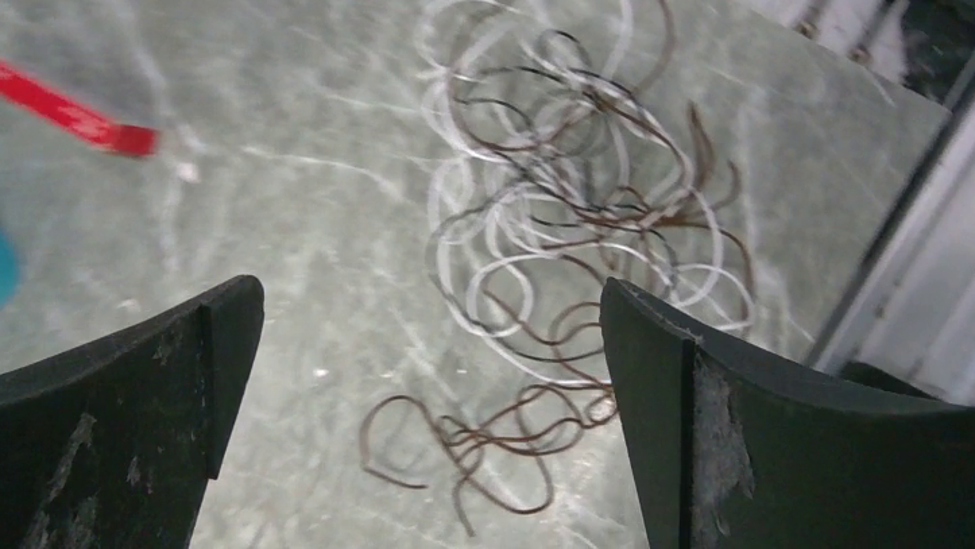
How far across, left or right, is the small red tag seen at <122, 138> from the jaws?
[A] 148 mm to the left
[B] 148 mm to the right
A
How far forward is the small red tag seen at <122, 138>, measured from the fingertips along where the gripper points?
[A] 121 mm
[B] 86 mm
A
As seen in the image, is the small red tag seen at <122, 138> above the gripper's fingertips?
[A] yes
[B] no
A
